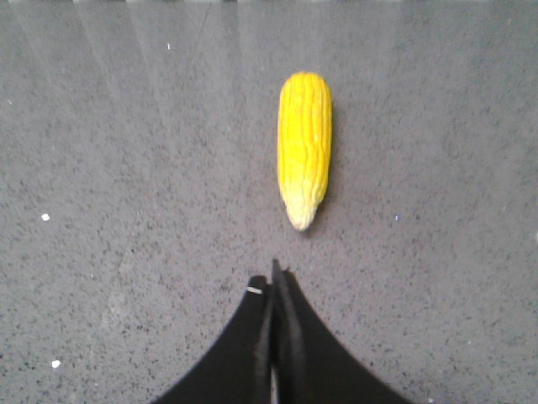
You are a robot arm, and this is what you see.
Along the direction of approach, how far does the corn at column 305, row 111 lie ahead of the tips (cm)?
27.7 centimeters

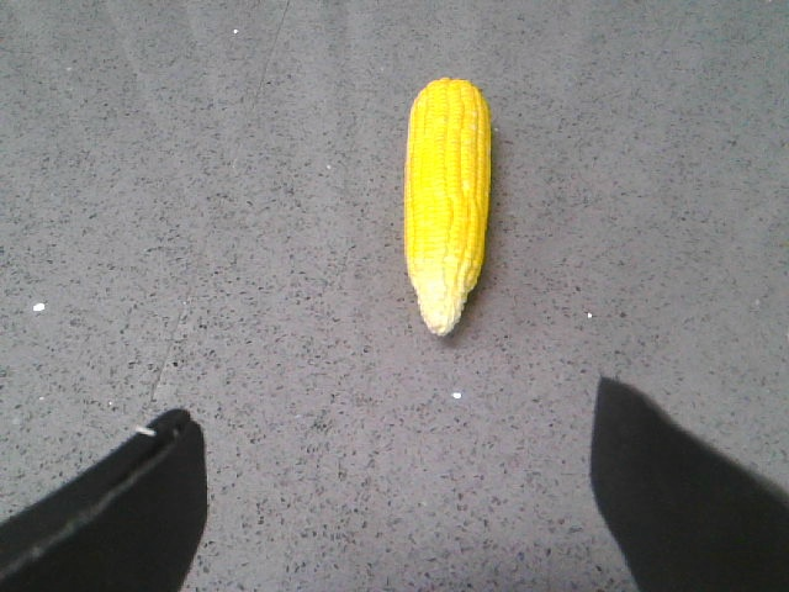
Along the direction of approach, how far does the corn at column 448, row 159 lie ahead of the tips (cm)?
24.2 centimeters

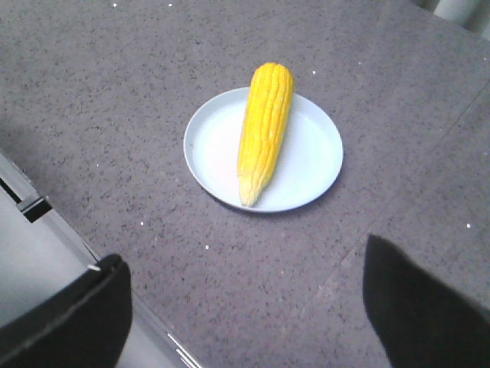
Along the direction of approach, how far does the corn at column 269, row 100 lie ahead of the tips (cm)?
32.9 centimeters

